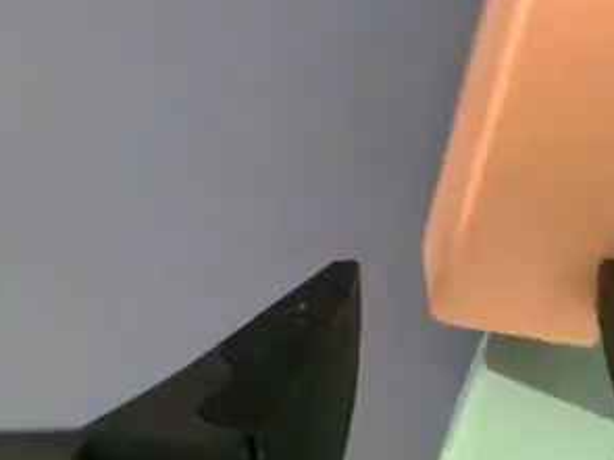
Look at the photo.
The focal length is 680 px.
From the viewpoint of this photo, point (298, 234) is 0.162 meters away.
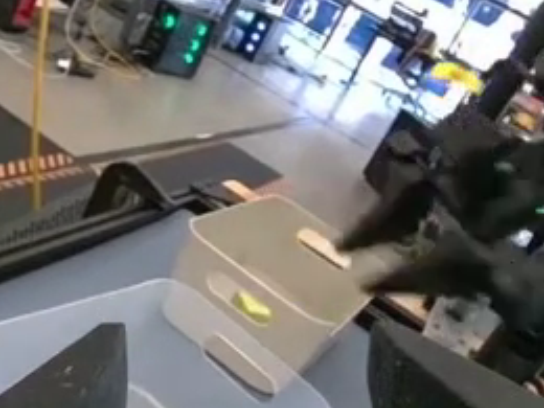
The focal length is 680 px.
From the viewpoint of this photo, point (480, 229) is 0.485 meters away.
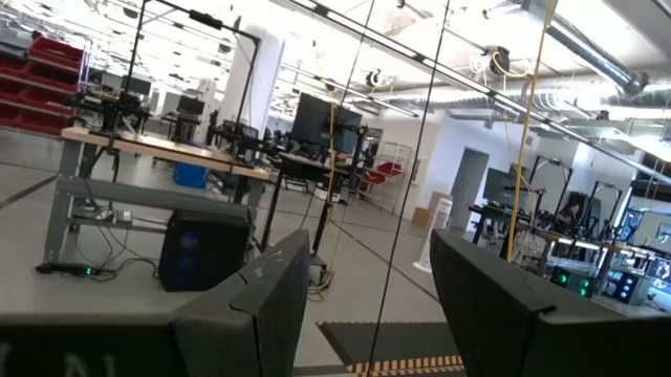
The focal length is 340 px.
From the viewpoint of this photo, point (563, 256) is 4.363 meters away.
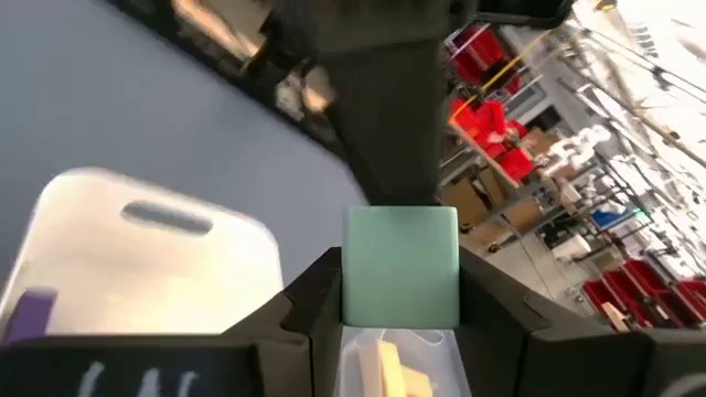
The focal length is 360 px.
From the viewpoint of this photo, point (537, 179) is 3.317 meters away.
